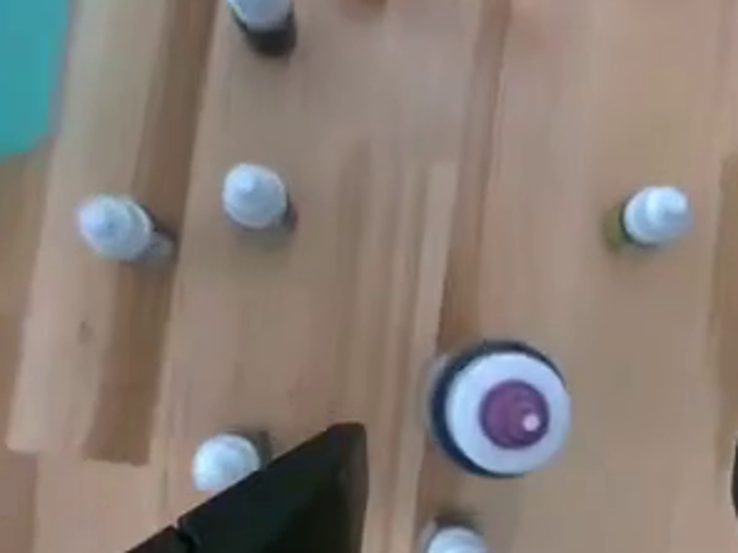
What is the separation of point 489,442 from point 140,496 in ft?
0.471

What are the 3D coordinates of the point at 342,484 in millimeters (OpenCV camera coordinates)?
(-3, 24, 93)

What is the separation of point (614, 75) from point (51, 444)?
0.739 feet

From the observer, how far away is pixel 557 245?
10.83 inches

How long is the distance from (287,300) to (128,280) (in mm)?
51

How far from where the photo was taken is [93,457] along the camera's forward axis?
26.9 centimetres

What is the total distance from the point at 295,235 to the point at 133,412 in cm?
7.7

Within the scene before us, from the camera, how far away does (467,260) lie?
275 mm

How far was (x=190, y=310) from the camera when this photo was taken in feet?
0.901

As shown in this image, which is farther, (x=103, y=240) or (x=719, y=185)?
(x=719, y=185)

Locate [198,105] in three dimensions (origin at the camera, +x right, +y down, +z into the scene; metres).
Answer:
(-0.055, -0.056, 0.283)

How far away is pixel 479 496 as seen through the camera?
26.5cm

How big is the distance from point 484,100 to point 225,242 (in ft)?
0.329

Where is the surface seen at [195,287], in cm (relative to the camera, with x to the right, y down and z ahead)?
(-5.5, 0.4, 27.6)

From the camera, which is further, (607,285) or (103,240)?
(607,285)

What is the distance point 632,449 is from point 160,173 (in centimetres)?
18.3

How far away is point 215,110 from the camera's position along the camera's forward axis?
0.283m

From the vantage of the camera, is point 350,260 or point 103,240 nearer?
point 103,240

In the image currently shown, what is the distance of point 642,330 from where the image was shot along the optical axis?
27.1 cm

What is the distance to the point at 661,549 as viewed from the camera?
0.858ft

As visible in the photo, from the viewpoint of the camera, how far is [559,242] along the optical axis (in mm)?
275
